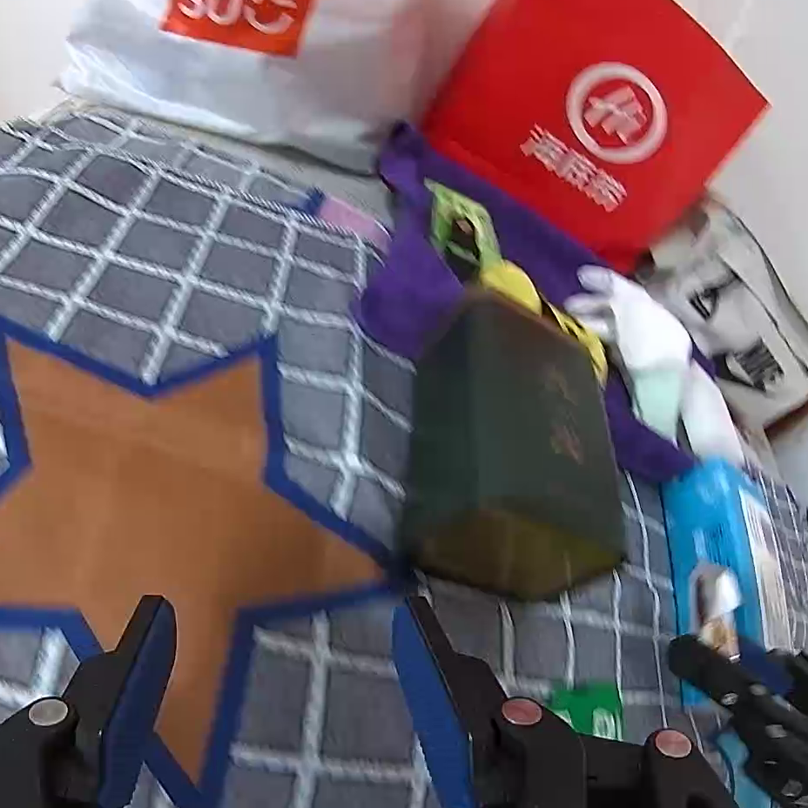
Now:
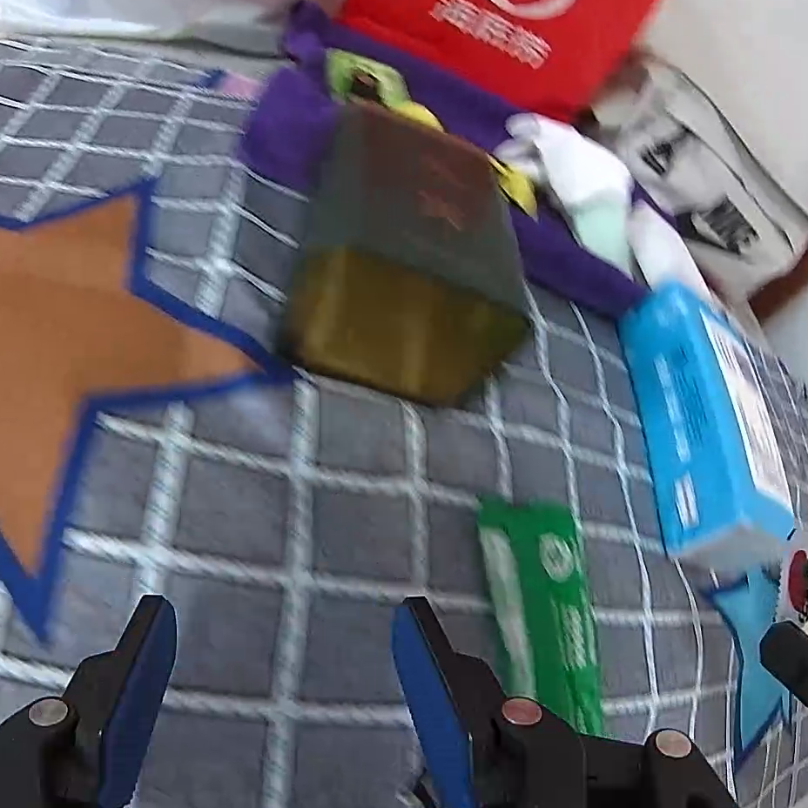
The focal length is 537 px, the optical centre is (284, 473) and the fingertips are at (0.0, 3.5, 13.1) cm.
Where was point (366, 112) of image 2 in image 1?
[489, 298]
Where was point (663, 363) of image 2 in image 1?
[700, 536]
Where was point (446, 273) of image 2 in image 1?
[569, 519]
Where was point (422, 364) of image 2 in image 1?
[514, 561]
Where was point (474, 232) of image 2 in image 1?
[591, 466]
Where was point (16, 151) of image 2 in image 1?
[121, 273]
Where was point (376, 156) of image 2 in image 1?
[513, 374]
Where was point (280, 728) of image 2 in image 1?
out of view
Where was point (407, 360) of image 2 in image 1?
[502, 559]
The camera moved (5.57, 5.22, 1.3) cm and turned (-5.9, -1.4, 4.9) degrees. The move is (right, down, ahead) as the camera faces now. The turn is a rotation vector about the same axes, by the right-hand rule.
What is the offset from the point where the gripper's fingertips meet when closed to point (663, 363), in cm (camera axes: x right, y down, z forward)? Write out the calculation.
Match in image 1: (700, 536)
Lens distortion: too large to triangulate
Estimated depth: about 24.4 cm
Right of the camera: about 21.4 cm
Down from the camera: about -6.3 cm
From the fingertips = (right, down, depth) - fingertips = (21.4, -6.3, 24.4) - (0.0, 3.5, 13.1) = (21.4, -9.8, 11.3) cm
If I closed now, would that point be between the fingertips? no
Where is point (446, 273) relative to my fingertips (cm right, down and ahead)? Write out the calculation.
Match in image 1: (569, 519)
Lens distortion: too large to triangulate
Estimated depth: about 15.2 cm
Right of the camera: about 5.0 cm
Down from the camera: about -6.2 cm
From the fingertips = (right, down, depth) - fingertips = (5.0, -6.2, 15.2) - (0.0, 3.5, 13.1) = (5.0, -9.7, 2.1) cm
If I closed now, would that point be between the fingertips? no
